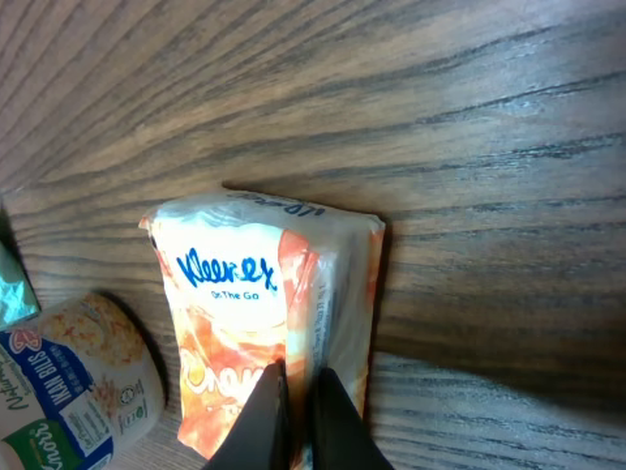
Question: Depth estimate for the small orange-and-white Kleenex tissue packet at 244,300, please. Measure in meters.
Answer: about 0.096 m

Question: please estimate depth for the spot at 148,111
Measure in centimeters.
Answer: about 12.4 cm

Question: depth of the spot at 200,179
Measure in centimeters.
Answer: about 11.9 cm

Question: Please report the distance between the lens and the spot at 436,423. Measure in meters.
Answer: about 0.098 m

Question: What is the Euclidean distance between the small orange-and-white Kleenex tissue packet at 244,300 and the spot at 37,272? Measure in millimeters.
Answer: about 180 mm

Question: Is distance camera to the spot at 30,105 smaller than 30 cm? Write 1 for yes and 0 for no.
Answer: 1

